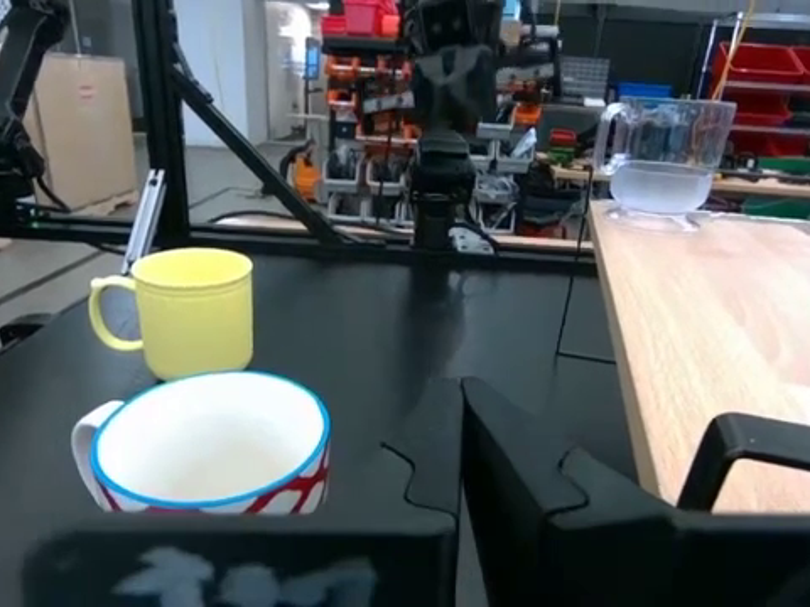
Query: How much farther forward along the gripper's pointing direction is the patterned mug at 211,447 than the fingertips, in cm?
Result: Approx. 9.9 centimeters
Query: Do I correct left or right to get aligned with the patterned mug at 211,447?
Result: Left
